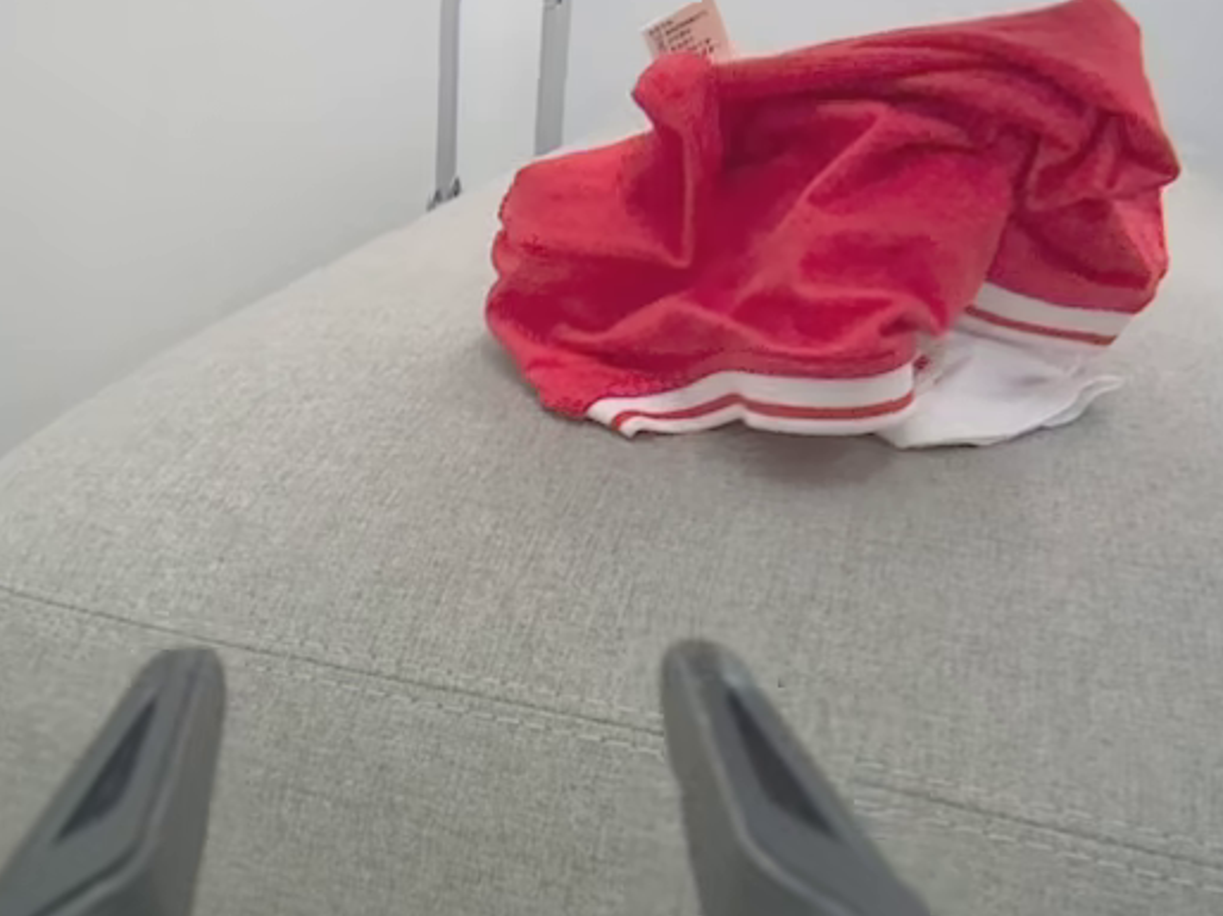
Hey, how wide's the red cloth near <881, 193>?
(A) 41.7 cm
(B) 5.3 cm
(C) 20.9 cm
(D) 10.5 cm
D
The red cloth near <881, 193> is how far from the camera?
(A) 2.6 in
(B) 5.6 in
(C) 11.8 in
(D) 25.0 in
C
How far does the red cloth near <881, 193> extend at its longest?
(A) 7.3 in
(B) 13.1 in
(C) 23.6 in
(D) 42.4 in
A
